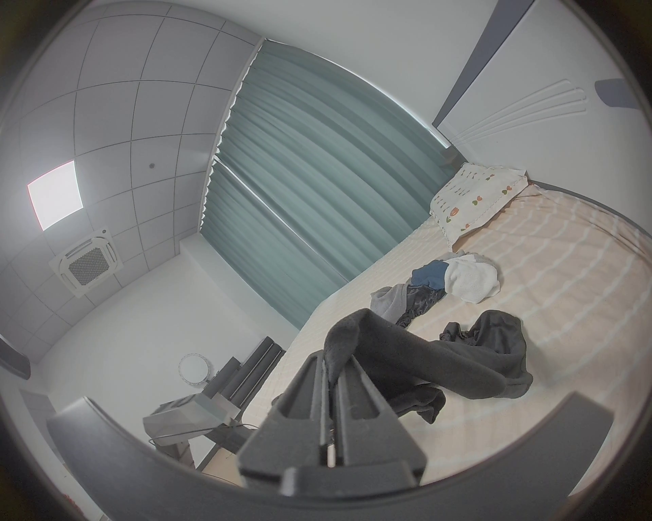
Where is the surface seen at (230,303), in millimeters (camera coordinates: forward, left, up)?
(2834, 1673, -750)

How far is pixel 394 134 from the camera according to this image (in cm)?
124.2

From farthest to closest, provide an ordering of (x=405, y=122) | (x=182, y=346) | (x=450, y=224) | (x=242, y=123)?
(x=182, y=346) → (x=242, y=123) → (x=405, y=122) → (x=450, y=224)

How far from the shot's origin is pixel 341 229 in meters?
1.88

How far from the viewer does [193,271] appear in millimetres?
2890

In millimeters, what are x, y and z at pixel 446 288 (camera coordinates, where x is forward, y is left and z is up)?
(440, -345, -80)

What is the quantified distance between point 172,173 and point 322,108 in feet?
6.55

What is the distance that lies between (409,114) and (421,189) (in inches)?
25.86

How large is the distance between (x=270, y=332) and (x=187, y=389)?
168.1 cm

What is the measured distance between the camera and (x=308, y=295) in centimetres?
257.6

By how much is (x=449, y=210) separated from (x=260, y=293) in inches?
121.77

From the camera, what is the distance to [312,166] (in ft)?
5.42

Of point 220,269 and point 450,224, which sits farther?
point 220,269

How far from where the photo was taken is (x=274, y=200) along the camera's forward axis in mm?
2029

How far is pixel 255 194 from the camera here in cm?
209.4

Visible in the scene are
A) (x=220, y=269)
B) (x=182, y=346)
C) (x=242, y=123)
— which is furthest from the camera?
(x=220, y=269)

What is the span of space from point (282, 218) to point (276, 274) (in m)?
0.93

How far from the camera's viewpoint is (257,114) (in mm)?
1555

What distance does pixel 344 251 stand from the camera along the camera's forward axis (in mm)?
1981

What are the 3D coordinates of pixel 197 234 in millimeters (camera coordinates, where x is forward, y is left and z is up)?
(3005, 2527, 529)

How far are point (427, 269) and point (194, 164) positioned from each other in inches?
112.69

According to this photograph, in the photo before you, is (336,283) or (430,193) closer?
(430,193)

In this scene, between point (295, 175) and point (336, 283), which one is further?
point (336, 283)
